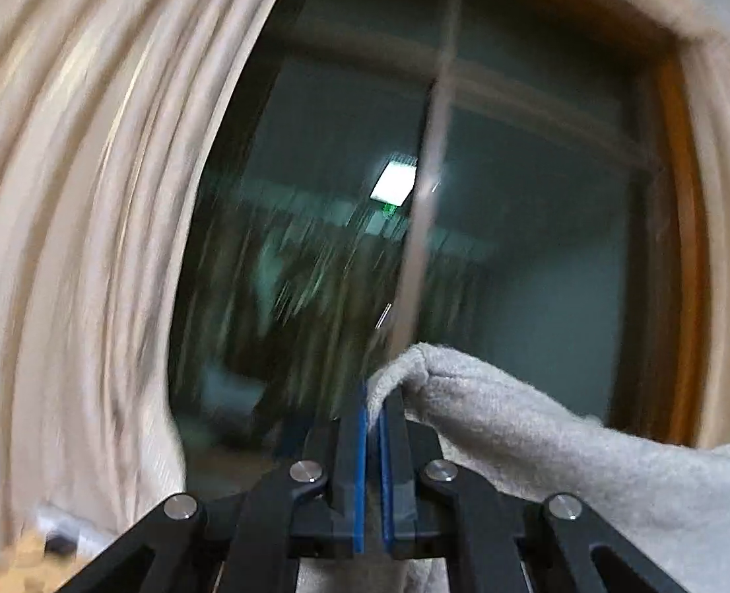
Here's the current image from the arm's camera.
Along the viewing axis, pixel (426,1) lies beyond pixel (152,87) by 386 mm.
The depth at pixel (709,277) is 774 mm.
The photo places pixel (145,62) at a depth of 482 mm.
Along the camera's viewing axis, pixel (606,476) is 121 mm out.
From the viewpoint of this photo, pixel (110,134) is 504 mm away.
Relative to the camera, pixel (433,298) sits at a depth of 800 mm.
